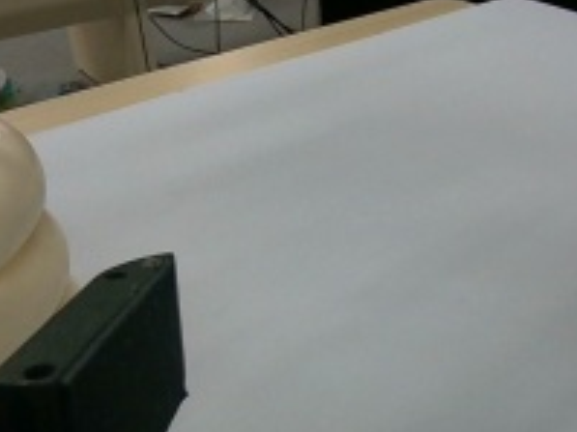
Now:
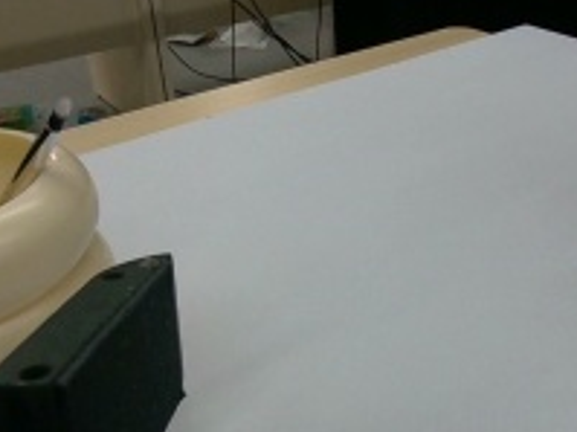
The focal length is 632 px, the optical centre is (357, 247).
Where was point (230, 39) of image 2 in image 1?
[214, 10]
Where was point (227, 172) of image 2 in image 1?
[199, 148]
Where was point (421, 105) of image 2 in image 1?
[404, 78]
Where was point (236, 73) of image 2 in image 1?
[221, 46]
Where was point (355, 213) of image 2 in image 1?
[332, 191]
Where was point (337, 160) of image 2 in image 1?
[315, 136]
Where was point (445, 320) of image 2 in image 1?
[423, 304]
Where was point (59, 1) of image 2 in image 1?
out of view
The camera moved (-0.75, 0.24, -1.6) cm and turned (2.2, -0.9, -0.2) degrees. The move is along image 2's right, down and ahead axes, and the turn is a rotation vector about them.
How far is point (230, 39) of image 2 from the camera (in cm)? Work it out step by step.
Same point in image 1: (214, 10)
Lens distortion: small
With the camera's turn undone = (214, 10) rotated by (-2.2, 0.9, 0.2) degrees = (227, 38)
Disparity in x = 227 - 230 = -3 px, too small to triangulate
Estimated depth ≈ 217.8 cm
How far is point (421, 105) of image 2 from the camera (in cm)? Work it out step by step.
Same point in image 1: (404, 78)
Lens distortion: small
With the camera's turn undone = (404, 78) rotated by (-2.2, 0.9, 0.2) degrees = (414, 104)
Disparity in x = 414 - 421 = -7 px, too small to triangulate
Estimated depth ≈ 51.7 cm
